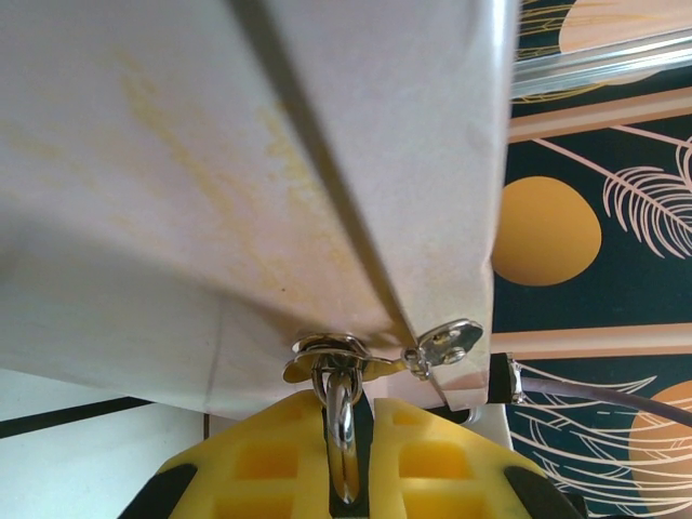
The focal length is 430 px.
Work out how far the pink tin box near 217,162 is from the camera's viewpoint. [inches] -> 1.7
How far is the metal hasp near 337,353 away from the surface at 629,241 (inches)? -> 27.7
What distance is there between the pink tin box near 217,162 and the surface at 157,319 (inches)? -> 1.7
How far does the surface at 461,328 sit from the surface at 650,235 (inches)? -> 27.8
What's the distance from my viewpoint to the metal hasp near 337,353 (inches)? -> 3.0
